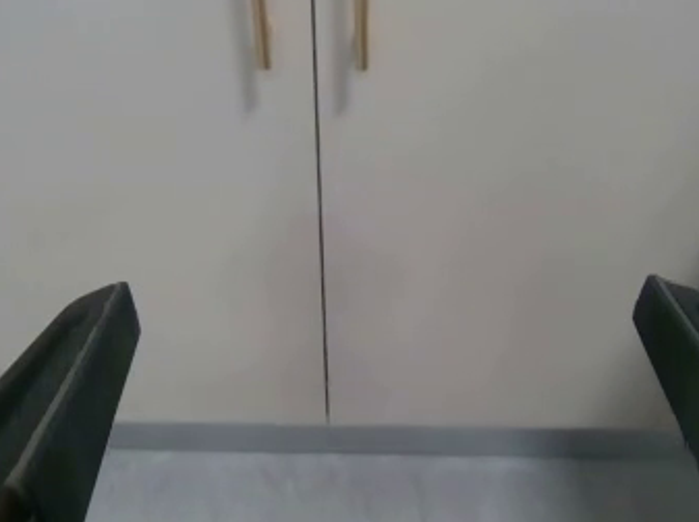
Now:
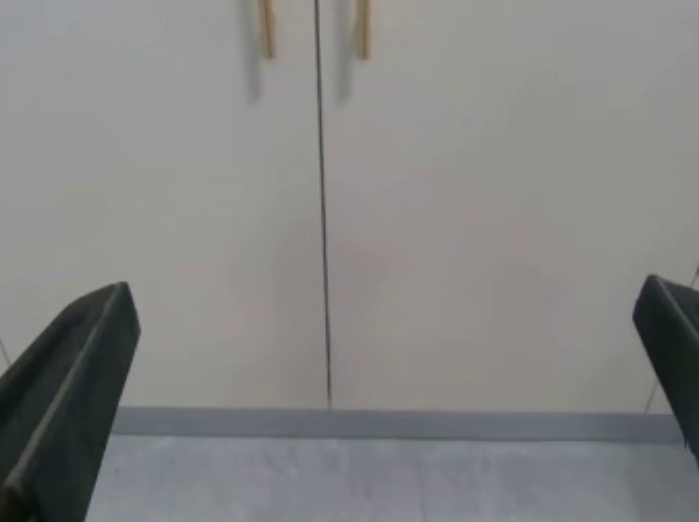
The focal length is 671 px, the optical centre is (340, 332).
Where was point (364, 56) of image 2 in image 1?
[362, 67]
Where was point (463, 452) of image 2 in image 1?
[464, 467]
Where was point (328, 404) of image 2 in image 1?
[327, 418]
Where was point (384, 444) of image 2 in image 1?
[384, 459]
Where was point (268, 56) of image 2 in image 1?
[264, 68]
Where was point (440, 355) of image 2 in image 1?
[441, 369]
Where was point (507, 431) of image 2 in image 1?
[509, 446]
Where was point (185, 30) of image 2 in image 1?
[178, 38]
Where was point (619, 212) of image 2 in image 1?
[624, 225]
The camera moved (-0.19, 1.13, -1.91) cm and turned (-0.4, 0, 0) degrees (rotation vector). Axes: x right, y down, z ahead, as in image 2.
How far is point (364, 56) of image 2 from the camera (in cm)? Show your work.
Same point in image 1: (362, 67)
Lens distortion: small
With the camera's turn undone = (362, 67) rotated by (0.4, 0, 0) degrees = (362, 62)
Disparity in y = 62 - 56 = 6 px, too small to triangulate
Depth ≈ 59.6 cm
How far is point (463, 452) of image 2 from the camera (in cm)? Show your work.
Same point in image 1: (464, 467)
Lens distortion: small
With the camera's turn undone = (464, 467) rotated by (0.4, 0, 0) degrees = (464, 462)
Disparity in y = 462 - 452 = 10 px
Pixels from centre = 462 - 332 = 130 px
Depth = (focal length × move down - pixels from centre × move ahead) / disparity = (671 × 1.13 - 130 × (-1.91)) / 10 = (758.23 - (-248.3)) / 10 = 1006.53 / 10 = 100.7 cm
